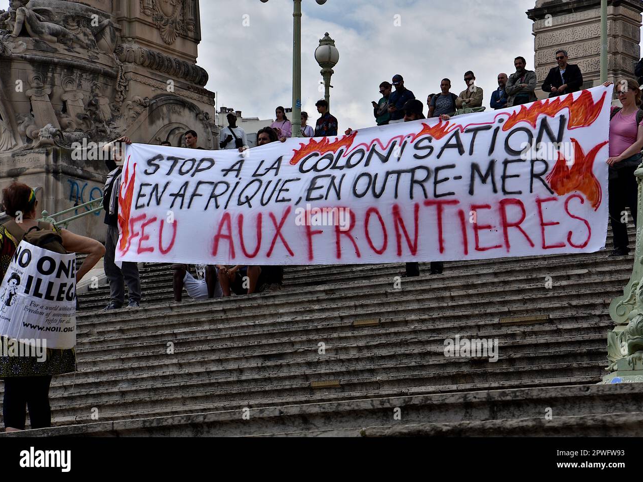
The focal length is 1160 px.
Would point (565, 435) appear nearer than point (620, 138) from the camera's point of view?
Yes

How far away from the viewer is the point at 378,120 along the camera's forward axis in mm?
16499

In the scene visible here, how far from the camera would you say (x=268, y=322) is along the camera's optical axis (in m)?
10.6

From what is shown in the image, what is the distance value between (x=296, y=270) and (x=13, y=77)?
9145 mm

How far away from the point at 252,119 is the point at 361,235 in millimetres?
55970

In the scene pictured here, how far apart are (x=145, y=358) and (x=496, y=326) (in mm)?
3261

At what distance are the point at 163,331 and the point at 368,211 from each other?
2318 millimetres

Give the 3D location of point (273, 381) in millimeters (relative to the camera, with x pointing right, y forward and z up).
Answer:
(-386, 9282, -1121)

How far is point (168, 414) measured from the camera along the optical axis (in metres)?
8.99

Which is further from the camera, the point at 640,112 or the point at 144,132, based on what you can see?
the point at 144,132

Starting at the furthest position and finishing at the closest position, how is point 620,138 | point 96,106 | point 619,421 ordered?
point 96,106, point 620,138, point 619,421

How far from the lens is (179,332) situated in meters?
11.0

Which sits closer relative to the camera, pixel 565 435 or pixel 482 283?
pixel 565 435

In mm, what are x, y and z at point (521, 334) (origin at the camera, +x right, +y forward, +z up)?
(1544, 8991, -723)

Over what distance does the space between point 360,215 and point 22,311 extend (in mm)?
5134

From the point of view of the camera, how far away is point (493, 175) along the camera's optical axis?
35.9 feet

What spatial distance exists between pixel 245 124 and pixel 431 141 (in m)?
54.8

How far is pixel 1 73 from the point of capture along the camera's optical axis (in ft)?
65.5

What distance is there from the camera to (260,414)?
655cm

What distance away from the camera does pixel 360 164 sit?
11828 millimetres

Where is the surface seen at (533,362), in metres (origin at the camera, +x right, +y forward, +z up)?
(1.54, 8.46, -0.88)

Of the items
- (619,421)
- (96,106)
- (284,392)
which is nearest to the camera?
(619,421)
